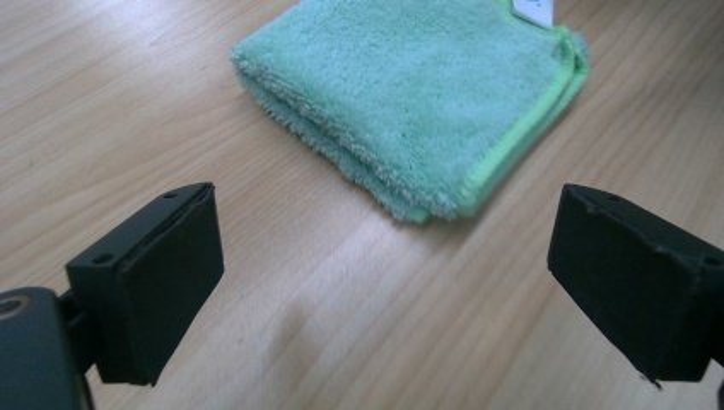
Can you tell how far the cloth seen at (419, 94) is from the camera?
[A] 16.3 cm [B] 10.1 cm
A
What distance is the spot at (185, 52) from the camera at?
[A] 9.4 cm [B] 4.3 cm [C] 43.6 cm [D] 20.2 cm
D
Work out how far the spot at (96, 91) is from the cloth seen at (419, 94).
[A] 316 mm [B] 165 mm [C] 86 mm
B
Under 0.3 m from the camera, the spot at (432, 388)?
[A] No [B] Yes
B
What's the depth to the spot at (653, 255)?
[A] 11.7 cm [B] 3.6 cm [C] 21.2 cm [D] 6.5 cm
D
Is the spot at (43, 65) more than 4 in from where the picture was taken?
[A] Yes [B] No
A
